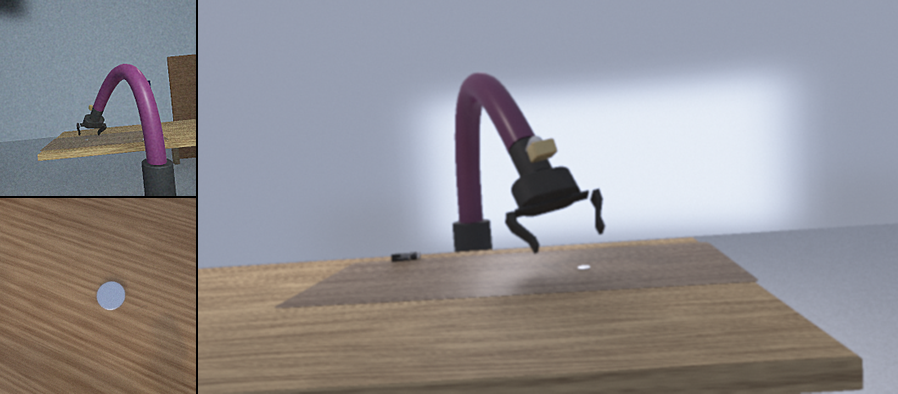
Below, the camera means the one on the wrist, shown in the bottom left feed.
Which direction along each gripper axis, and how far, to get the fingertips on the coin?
1mm right, 1mm up, 51mm forward.
